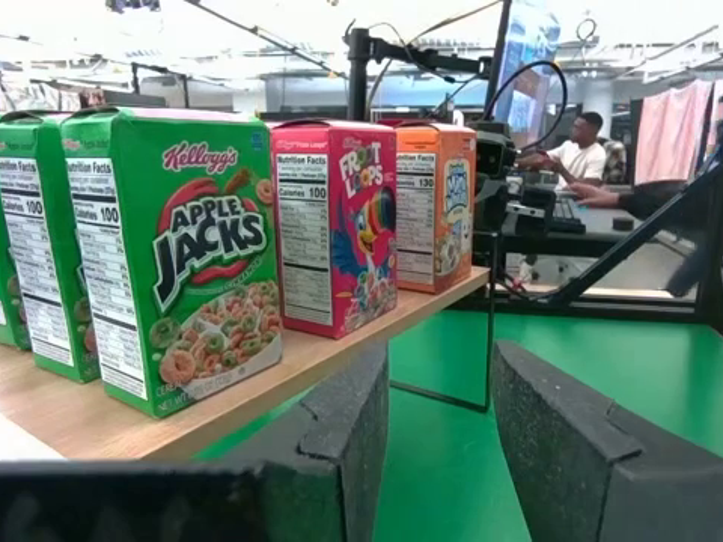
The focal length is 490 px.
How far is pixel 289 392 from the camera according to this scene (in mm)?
241

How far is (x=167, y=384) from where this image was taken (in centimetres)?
20.4

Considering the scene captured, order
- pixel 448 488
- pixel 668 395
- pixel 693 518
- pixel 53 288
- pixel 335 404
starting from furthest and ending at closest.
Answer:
pixel 668 395, pixel 448 488, pixel 53 288, pixel 335 404, pixel 693 518

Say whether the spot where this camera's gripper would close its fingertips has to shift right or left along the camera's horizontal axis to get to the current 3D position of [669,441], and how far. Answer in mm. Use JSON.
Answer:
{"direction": "right", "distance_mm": 21}

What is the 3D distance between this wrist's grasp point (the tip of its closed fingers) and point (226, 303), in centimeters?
13.9

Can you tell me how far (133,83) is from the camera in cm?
516.4

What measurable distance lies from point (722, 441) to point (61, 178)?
526 millimetres

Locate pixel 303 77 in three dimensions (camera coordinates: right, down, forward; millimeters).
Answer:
(-640, -2170, 5540)

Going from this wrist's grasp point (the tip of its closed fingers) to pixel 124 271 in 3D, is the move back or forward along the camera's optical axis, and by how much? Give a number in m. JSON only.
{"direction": "forward", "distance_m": 0.083}

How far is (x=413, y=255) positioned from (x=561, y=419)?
0.298 meters

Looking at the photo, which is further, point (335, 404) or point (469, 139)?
point (469, 139)

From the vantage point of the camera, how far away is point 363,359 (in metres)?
0.094

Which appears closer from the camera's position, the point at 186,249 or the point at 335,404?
the point at 335,404

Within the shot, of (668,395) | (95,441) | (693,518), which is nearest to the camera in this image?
(693,518)

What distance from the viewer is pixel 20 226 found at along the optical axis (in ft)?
0.760

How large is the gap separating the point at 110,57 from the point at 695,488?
600.0 centimetres

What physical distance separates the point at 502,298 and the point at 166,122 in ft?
2.168

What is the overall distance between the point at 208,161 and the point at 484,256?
1.929 feet

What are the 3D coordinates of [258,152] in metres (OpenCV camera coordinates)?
(-0.047, -0.054, 0.228)

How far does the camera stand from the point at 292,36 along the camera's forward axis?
539.3 cm

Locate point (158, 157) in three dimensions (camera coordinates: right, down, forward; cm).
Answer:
(-7.6, -4.3, 19.0)

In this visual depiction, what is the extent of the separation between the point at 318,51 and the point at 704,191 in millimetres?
5465

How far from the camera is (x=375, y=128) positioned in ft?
0.965

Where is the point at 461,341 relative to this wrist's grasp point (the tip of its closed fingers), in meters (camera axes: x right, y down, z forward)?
(0.117, 0.074, 0.538)

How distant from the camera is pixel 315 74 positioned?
18.179ft

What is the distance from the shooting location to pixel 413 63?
1268 millimetres
